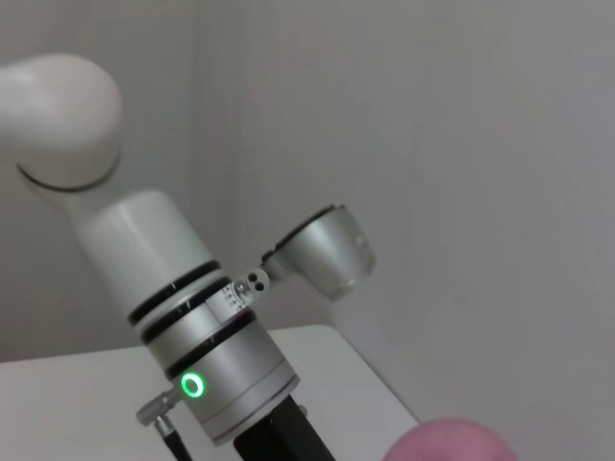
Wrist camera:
Prompt: The spot at pixel (35, 216) — depth?
Response: 1.3 metres

Prompt: Estimate how far from the lens the spot at pixel (598, 406) is.
Response: 0.5 metres

Prompt: the depth at the spot at pixel (179, 46)?
Response: 1.2 metres

Prompt: Is the spot at pixel (153, 84) less than 2 metres away from where the picture was taken? Return a boolean.
Response: true

Prompt: distance camera the spot at pixel (381, 394)
Response: 0.7 metres

